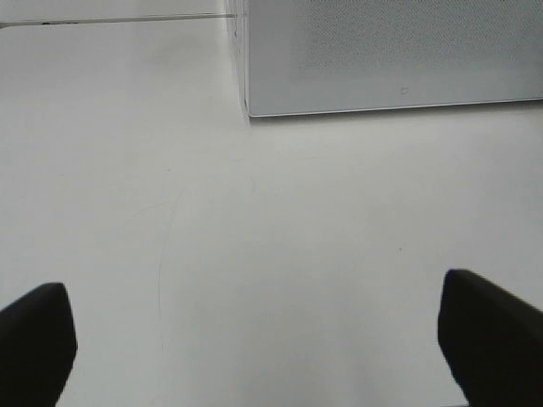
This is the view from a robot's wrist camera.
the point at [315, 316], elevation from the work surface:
0 mm
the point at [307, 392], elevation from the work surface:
0 mm
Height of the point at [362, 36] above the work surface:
107 mm
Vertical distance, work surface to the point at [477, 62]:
69 mm
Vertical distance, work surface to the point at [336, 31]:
114 mm
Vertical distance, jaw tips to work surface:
244 mm
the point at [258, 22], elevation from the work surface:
129 mm
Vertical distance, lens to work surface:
358 mm
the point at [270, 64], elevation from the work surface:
86 mm
